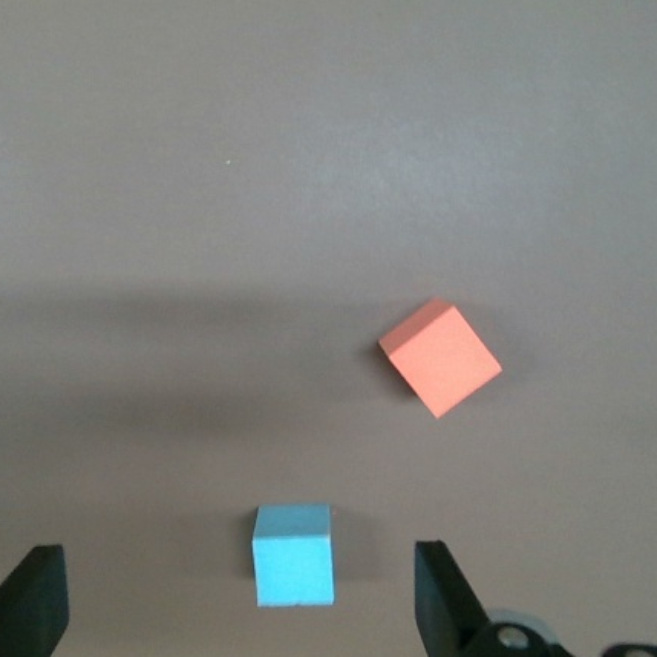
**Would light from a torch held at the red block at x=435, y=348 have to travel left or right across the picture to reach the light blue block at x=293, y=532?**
Left

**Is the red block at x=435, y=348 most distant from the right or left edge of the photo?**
Left

